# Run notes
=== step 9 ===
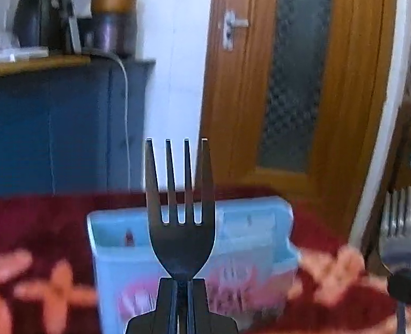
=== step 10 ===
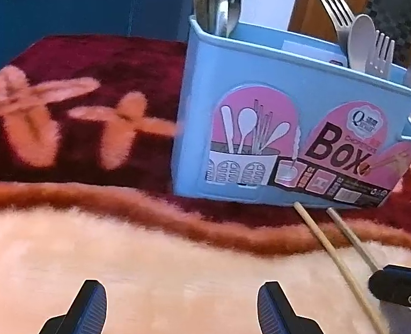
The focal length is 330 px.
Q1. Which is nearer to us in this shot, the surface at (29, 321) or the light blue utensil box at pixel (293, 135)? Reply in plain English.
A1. Checking the surface at (29, 321) against the light blue utensil box at pixel (293, 135), the one with less depth is the surface at (29, 321).

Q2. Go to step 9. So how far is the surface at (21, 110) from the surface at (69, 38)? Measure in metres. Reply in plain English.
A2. The distance from the surface at (21, 110) to the surface at (69, 38) is 0.46 metres.

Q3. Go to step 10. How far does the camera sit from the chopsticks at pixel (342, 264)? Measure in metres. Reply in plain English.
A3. The camera sees the chopsticks at pixel (342, 264) at a depth of 0.19 metres.

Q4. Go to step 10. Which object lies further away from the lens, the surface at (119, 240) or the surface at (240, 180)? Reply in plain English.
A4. For the surface at (119, 240) versus the surface at (240, 180), the deeper object is the surface at (240, 180).

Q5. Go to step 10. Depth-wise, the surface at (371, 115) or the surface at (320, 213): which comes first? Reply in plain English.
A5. When the surface at (371, 115) and the surface at (320, 213) are compared by distance to the camera, the closer is the surface at (371, 115).

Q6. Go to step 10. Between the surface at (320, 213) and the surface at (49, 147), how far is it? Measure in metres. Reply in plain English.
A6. The surface at (49, 147) and the surface at (320, 213) are 0.21 metres apart.

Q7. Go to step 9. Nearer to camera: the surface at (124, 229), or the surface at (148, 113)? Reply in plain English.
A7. Between the surface at (124, 229) and the surface at (148, 113), the one closer to the camera is the surface at (124, 229).

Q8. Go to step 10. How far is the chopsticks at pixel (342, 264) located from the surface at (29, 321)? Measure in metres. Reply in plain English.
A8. Between the chopsticks at pixel (342, 264) and the surface at (29, 321), the distance is 0.18 metres.

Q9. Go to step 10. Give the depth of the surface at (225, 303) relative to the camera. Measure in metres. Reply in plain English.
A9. The depth at the surface at (225, 303) is 0.16 metres.

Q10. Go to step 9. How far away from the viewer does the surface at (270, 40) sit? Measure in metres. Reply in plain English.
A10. The depth at the surface at (270, 40) is 1.37 metres.

